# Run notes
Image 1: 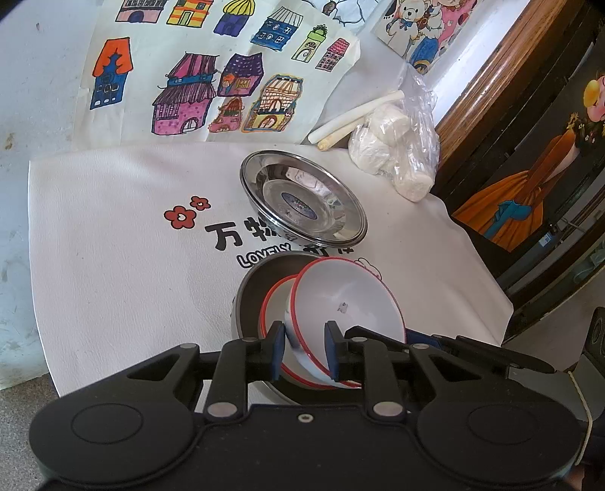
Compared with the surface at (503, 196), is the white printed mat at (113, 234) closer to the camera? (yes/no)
yes
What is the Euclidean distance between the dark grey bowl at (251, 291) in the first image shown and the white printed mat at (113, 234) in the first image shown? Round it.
14 cm
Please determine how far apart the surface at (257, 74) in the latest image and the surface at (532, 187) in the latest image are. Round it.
115 cm
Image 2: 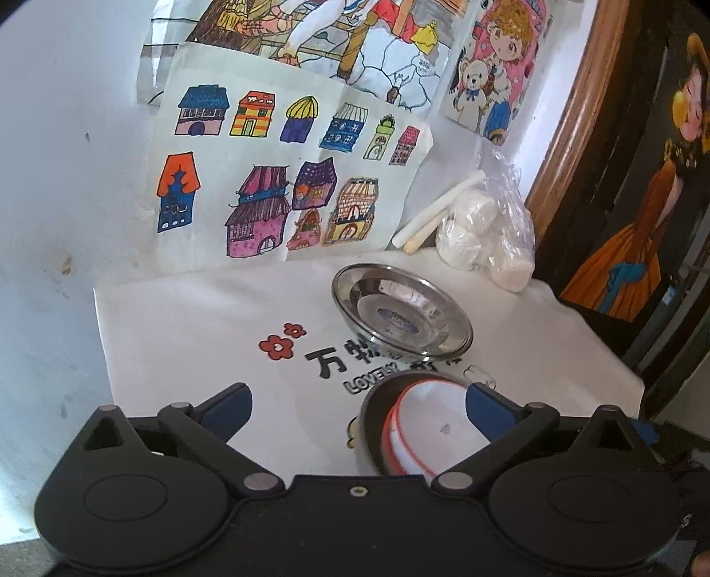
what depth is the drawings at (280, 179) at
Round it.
35 cm
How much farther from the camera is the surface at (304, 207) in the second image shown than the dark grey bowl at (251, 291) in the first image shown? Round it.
21 cm
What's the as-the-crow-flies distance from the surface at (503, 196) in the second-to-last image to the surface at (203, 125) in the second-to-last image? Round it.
108 cm
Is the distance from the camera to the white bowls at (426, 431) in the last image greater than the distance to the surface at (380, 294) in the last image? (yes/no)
no
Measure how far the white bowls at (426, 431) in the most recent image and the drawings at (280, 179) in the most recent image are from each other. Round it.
29 cm
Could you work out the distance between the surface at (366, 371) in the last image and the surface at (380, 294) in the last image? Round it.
12 cm
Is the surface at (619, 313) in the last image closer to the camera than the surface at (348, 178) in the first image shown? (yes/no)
no
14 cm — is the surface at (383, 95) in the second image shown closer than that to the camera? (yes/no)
no
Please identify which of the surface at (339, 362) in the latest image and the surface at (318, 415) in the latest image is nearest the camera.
the surface at (318, 415) in the latest image
